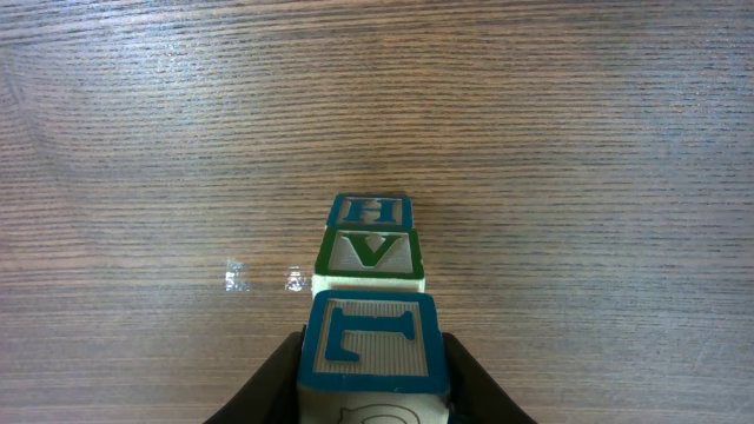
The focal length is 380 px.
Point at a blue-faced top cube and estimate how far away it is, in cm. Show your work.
Pixel: (381, 211)
Edges: (331, 210), (412, 212)
Size in the image = sqrt((412 - 331)**2 + (212 - 210)**2) = 81 px
Physical size ~ 2.8 cm
Distance from the camera = focal length * physical size / size in the image = 380 * 2.8 / 81 = 13.1 cm
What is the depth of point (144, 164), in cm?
15.1
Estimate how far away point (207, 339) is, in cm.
18.7
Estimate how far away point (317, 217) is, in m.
0.159
